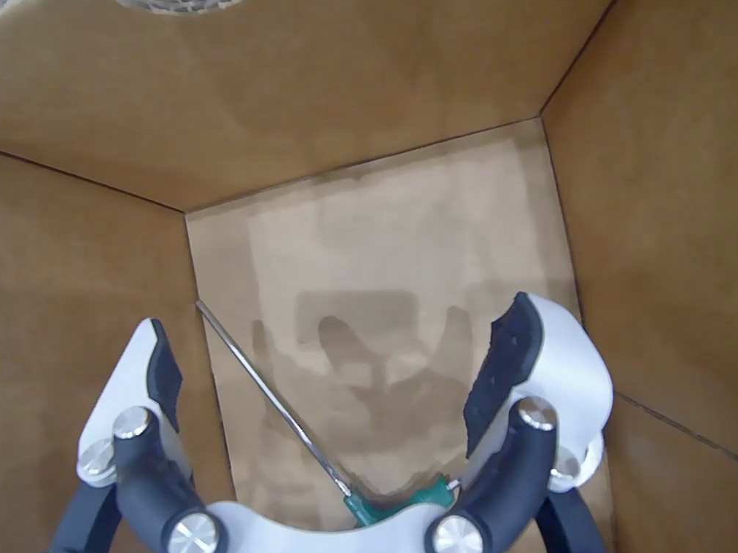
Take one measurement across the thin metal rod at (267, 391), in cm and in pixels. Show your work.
Real size ~ 15.3 cm
Opposite edges: (196, 301), (350, 495)
Apparent size = sqrt((350 - 196)**2 + (495 - 301)**2) = 248 px
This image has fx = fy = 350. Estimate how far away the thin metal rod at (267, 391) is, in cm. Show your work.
Distance = focal length * real size / apparent size = 350 * 15.3 / 248 = 21.6 cm
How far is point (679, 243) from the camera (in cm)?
10.1
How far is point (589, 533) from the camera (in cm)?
6.8
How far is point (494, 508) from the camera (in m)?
0.061
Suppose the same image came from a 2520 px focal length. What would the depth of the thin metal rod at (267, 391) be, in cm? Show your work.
Distance = focal length * real size / apparent size = 2520 * 15.3 / 248 = 155.5 cm
